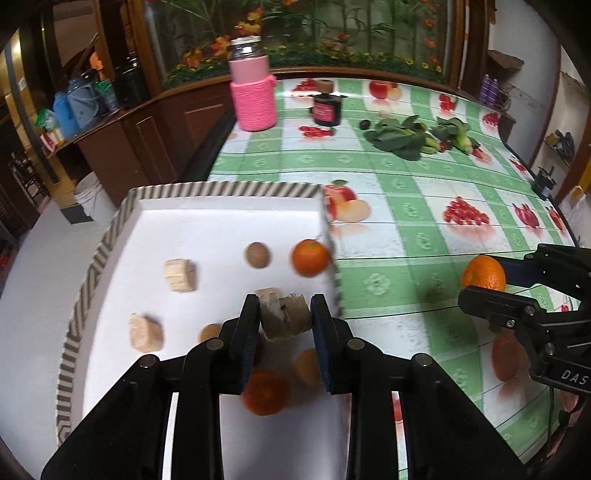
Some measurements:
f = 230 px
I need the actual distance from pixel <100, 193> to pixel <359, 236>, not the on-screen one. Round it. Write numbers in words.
one hundred seventy-four centimetres
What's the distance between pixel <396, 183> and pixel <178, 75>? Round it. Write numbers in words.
one hundred twenty-eight centimetres
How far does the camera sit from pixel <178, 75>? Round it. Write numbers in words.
ninety centimetres
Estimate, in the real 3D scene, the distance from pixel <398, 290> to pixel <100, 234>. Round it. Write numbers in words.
one hundred eighty-six centimetres
